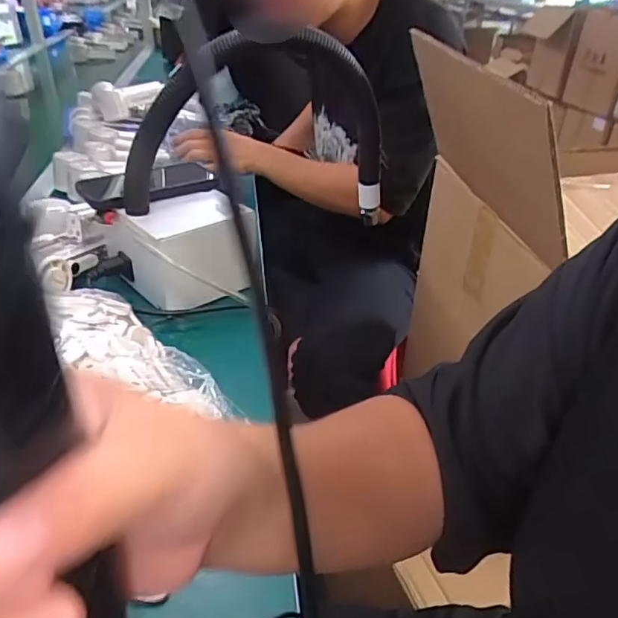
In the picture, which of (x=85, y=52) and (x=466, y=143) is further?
(x=85, y=52)

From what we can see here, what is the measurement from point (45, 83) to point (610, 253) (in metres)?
2.084

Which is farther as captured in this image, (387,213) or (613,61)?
(613,61)

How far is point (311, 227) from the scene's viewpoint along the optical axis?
1.141m

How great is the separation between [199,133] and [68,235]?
290mm

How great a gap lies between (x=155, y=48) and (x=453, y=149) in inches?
71.18

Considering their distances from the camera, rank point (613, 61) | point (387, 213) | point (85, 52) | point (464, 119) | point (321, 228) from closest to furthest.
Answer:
point (464, 119)
point (387, 213)
point (321, 228)
point (85, 52)
point (613, 61)

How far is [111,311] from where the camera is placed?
55.2cm

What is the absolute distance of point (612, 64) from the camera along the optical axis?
216.3 centimetres

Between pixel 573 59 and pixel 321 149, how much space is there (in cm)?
171.1

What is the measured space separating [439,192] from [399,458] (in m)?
0.523

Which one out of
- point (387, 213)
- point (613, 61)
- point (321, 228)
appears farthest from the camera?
point (613, 61)

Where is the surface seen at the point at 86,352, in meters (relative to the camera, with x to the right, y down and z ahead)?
(-0.201, 0.040, 0.497)

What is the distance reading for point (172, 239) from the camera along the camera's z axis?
579mm

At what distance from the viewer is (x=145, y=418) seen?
17.3 cm

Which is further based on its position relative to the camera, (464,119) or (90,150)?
(90,150)

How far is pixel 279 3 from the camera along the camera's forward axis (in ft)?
2.708

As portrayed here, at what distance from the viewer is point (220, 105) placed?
138.0cm

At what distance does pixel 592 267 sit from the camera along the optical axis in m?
0.284

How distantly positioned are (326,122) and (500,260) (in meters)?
0.540

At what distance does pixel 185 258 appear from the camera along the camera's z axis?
23.07 inches

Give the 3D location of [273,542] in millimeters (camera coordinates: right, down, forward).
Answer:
(-16, 105, 248)

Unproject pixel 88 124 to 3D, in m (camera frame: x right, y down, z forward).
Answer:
(-0.425, -0.355, 1.059)
